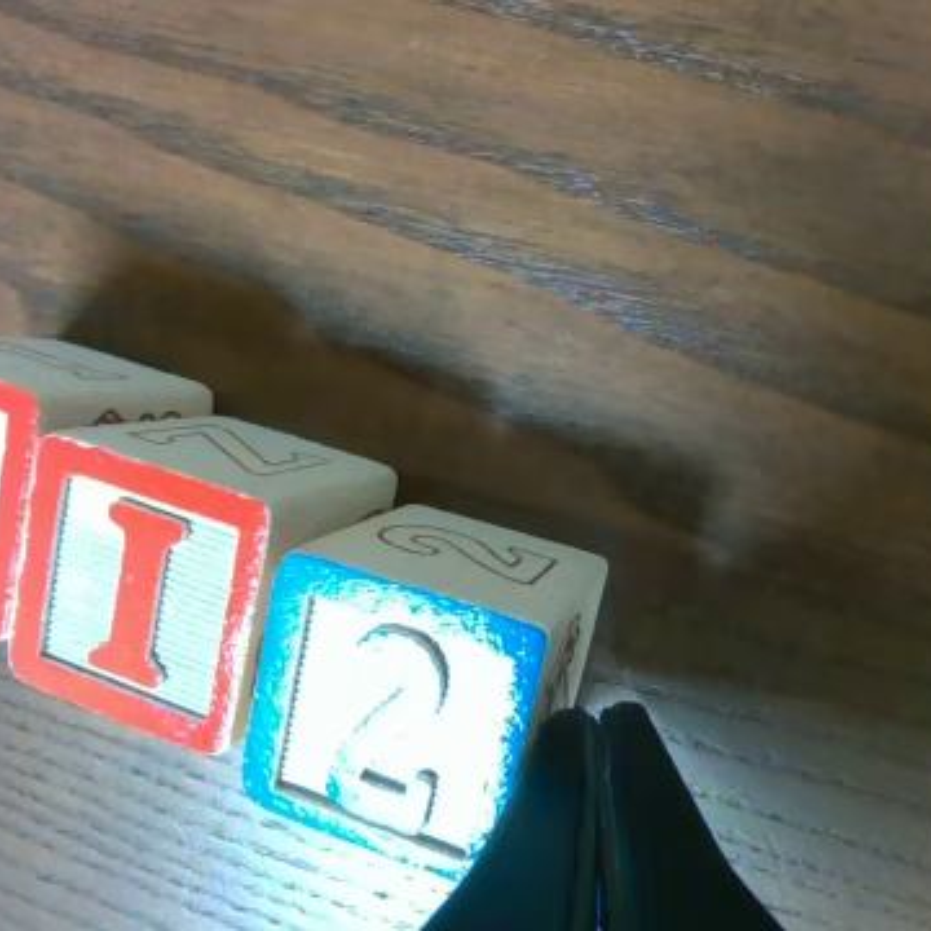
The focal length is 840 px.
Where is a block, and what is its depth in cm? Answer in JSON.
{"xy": [177, 502], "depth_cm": 8.8}
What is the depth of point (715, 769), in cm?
10.9
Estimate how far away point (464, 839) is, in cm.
8.2
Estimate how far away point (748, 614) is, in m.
0.106
